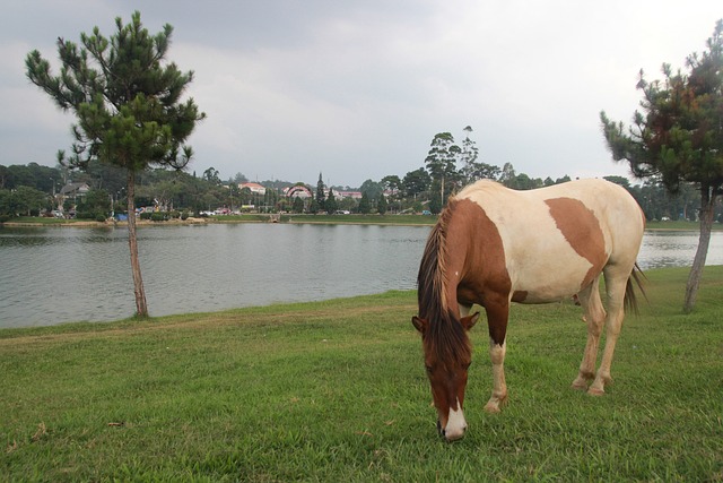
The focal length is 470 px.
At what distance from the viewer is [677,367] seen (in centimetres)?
456

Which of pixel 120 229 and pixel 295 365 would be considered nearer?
pixel 295 365

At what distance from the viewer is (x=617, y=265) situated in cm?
439

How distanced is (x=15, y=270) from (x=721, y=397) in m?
28.5

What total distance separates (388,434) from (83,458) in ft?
6.27

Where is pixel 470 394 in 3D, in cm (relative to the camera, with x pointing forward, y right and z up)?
(407, 95, -133)

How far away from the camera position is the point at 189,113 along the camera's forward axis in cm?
1309

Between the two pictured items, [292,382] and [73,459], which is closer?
[73,459]

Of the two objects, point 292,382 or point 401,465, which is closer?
point 401,465

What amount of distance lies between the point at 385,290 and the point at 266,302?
5.64 metres

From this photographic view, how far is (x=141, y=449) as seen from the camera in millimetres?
3027

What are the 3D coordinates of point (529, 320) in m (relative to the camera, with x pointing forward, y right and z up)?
(10.27, 3.70, -1.74)

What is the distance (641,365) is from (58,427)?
5.46 metres

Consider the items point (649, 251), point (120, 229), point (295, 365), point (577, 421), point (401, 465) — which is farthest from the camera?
point (120, 229)

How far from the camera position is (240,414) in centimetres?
367

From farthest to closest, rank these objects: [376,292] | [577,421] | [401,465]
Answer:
[376,292]
[577,421]
[401,465]

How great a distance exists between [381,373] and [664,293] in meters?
12.3

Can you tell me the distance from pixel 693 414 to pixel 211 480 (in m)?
3.06

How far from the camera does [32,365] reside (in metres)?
7.46

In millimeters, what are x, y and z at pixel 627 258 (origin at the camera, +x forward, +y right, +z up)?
(4383, 2506, -160)

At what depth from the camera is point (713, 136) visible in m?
9.58

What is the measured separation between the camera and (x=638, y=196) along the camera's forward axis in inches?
2857

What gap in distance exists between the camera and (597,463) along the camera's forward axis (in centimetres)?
248
